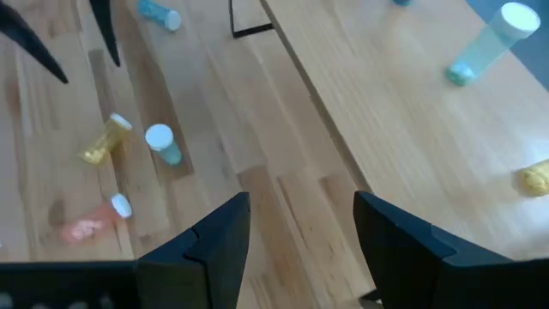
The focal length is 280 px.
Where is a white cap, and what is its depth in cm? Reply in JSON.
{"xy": [159, 134], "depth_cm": 28.4}
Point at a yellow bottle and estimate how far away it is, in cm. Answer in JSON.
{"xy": [117, 125], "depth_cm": 32.7}
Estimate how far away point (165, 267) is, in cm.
4.3
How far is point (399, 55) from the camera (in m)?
0.24
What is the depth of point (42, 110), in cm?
34.6
